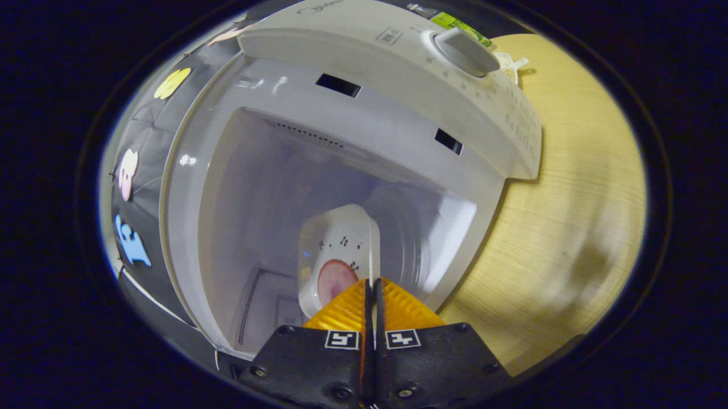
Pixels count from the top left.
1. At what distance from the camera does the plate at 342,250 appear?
roughly 6.7 in
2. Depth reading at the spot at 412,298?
roughly 4.0 in
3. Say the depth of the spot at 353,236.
roughly 6.4 in
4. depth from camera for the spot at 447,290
roughly 5.7 in
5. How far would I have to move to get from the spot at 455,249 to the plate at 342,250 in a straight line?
roughly 4.1 in
